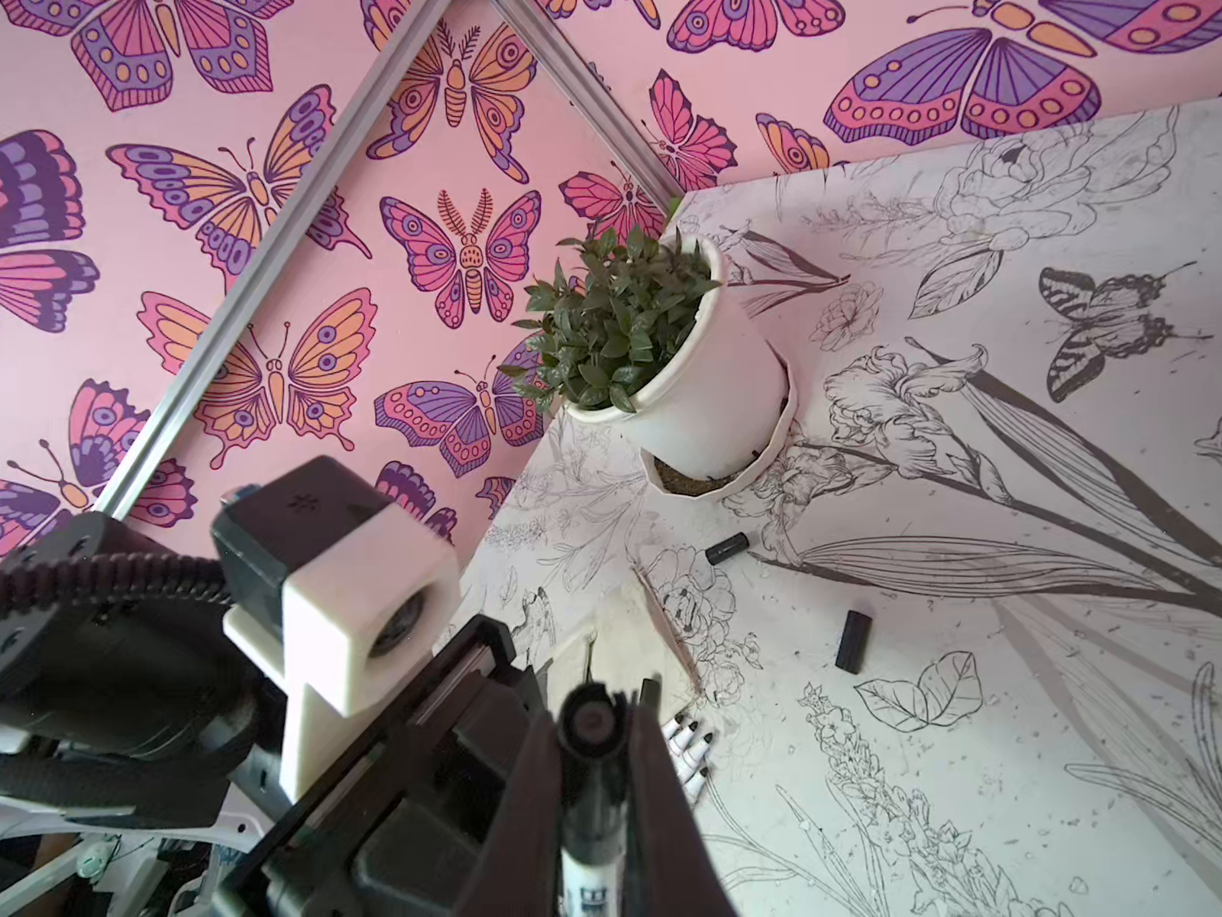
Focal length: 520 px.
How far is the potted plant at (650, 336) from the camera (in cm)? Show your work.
Physical size ~ 22.2 cm
Endpoints: (536, 282), (785, 400)
Size in pixels = sqrt((785 - 536)**2 + (400 - 282)**2) = 276 px
Distance from the camera = focal length * physical size / size in pixels = 520 * 22.2 / 276 = 41.8 cm
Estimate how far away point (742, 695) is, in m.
0.364
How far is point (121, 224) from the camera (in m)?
0.538
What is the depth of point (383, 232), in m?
0.647
